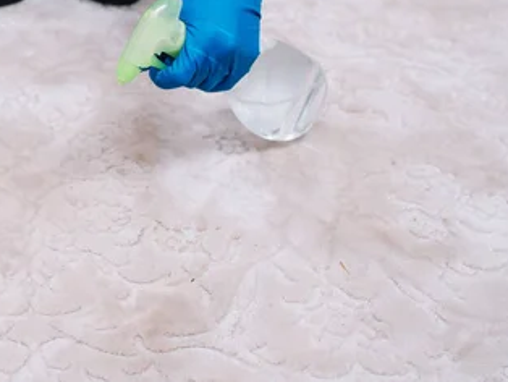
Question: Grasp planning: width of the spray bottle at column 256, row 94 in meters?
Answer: 0.08

